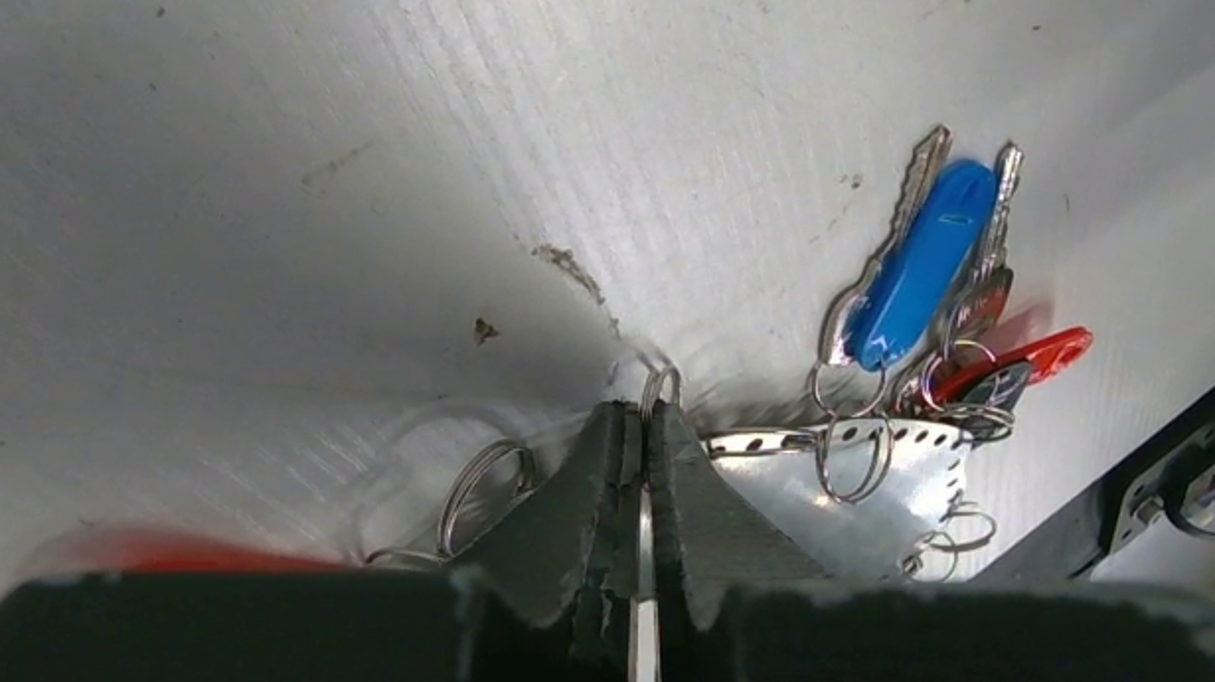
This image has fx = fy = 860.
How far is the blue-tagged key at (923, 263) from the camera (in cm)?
17.6
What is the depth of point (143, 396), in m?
0.11
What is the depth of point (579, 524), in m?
0.09
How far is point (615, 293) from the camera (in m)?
0.14
